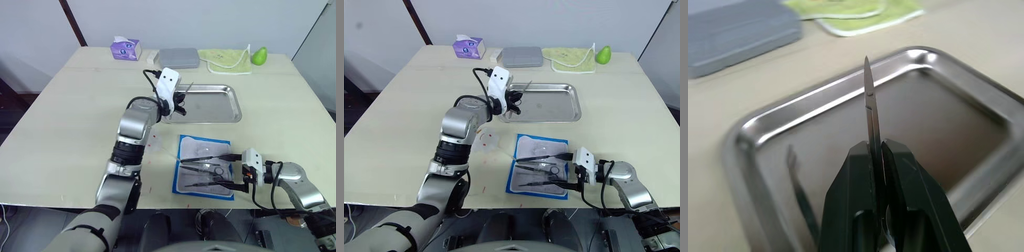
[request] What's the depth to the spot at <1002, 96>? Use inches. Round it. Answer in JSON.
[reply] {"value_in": 10}
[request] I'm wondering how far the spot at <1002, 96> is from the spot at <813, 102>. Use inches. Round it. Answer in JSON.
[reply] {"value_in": 9}
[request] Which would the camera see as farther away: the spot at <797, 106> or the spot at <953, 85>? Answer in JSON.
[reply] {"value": "spot at <953, 85>"}
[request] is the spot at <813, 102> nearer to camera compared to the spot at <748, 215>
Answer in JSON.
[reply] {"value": false}
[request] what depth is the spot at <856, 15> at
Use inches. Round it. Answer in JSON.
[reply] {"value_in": 17}
